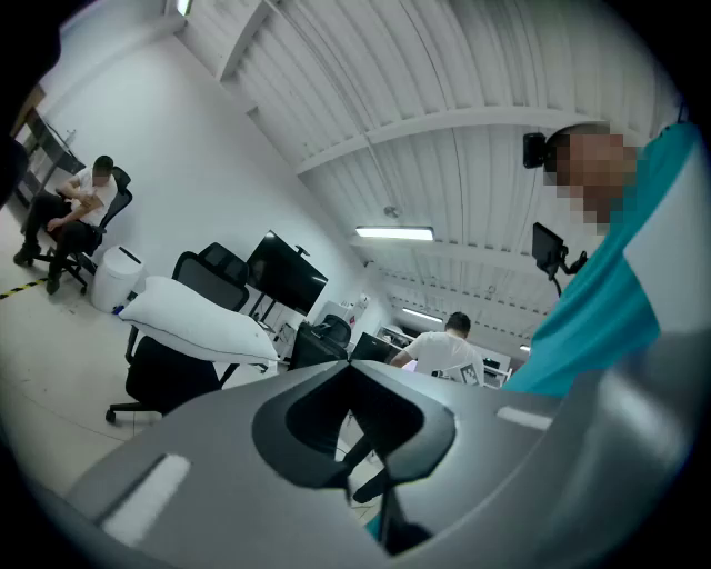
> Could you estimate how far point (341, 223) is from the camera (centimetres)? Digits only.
325.4
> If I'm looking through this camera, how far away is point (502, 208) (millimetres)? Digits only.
1366
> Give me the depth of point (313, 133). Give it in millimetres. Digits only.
1684
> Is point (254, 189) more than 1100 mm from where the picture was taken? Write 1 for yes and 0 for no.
1
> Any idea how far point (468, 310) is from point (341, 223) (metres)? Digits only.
3.650
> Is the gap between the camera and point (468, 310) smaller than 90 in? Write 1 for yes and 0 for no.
0
